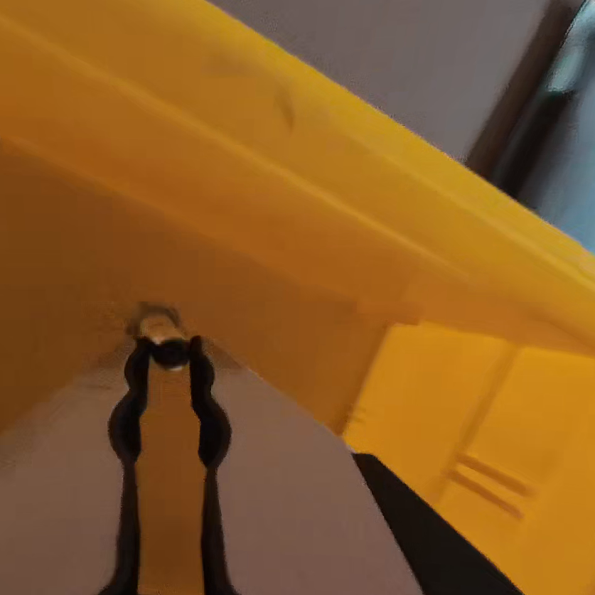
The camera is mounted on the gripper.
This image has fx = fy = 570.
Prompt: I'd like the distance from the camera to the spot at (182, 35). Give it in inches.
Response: 3.1in

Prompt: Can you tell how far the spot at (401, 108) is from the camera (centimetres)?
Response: 22.2cm

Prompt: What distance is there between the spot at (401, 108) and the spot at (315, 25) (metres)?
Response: 0.042m

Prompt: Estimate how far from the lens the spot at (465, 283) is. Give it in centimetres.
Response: 14.9cm

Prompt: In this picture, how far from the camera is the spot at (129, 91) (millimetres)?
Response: 99mm

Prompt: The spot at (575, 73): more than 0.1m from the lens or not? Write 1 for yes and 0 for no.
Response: 1

